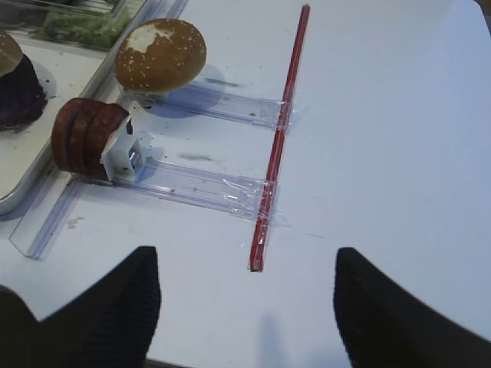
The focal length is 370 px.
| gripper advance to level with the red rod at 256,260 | 156 millimeters. |
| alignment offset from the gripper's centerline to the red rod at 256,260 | Right by 8 millimeters and down by 103 millimeters. |
